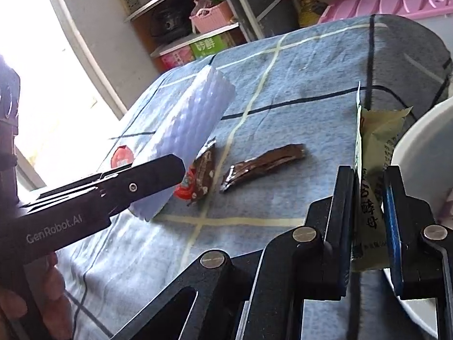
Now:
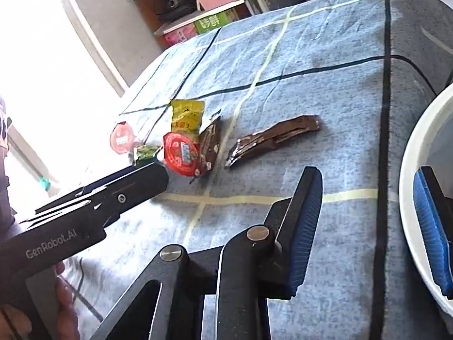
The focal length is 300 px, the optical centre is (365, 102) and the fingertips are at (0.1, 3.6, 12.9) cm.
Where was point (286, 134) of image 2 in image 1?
[275, 161]
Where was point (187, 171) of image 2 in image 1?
[185, 194]
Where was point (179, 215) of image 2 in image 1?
[178, 235]
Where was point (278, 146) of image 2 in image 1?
[268, 173]
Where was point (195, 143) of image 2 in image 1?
[192, 168]
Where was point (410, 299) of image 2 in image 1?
[383, 311]
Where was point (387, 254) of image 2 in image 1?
[362, 270]
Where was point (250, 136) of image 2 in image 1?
[242, 163]
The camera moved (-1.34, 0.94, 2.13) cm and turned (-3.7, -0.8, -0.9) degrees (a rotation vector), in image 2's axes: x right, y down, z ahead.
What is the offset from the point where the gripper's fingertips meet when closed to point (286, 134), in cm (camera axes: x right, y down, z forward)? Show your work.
In image 1: (275, 161)
Lens distortion: small
Without the rotation = (275, 161) rotated by (3.7, 0.8, 0.9) degrees = (280, 140)
Shift in x = 280 − 286 = -6 px, too small to triangulate
Depth by eye ≈ 24.0 cm
Right of the camera ≈ -6.5 cm
Down from the camera ≈ 2.6 cm
From the fingertips = (right, down, depth) − fingertips = (-6.5, 2.6, 24.0) − (0.1, 3.6, 12.9) = (-6.6, -1.0, 11.1) cm
Between the fingers? no
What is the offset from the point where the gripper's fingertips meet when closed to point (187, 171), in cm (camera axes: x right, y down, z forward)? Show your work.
In image 1: (185, 194)
Lens distortion: too large to triangulate
Depth by eye ≈ 23.8 cm
Right of the camera ≈ -16.5 cm
Down from the camera ≈ 6.5 cm
From the fingertips = (right, down, depth) − fingertips = (-16.5, 6.5, 23.8) − (0.1, 3.6, 12.9) = (-16.6, 2.9, 10.9) cm
Between the fingers? no
